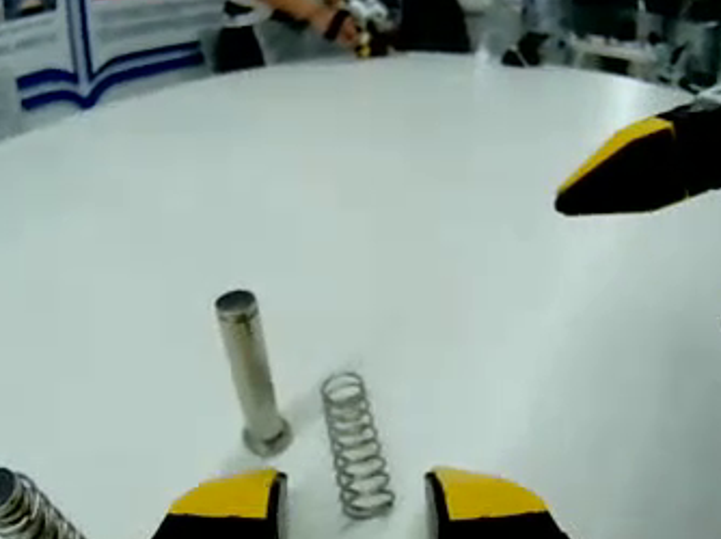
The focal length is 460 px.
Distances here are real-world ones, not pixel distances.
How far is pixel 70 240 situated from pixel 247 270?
0.509 ft

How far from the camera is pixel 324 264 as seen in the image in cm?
24.8

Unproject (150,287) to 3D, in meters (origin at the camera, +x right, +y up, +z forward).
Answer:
(-0.114, -0.010, 0.230)

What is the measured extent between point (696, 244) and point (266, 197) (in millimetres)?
319

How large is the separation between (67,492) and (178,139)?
47.5 cm

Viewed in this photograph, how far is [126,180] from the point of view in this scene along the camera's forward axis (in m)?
0.388

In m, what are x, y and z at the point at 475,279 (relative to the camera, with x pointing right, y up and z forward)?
(0.060, -0.005, 0.232)

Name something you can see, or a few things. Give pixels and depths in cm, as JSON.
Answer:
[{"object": "bare upright metal pin", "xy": [247, 367], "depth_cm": 12.5}, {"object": "loose spring", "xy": [357, 447], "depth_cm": 13.6}]

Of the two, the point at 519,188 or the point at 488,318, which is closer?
the point at 488,318

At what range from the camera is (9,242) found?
285 millimetres

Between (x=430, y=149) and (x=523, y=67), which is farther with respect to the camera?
(x=523, y=67)

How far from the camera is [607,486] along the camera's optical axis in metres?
0.122

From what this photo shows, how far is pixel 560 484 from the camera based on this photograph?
12.6 cm

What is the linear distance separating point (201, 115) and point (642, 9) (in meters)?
5.091

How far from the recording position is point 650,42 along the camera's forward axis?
3.778m

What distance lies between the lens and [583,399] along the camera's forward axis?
0.157 m

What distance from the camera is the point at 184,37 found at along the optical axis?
2.094 m

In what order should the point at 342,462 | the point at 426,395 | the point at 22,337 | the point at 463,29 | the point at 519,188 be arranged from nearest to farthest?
the point at 342,462, the point at 426,395, the point at 22,337, the point at 519,188, the point at 463,29
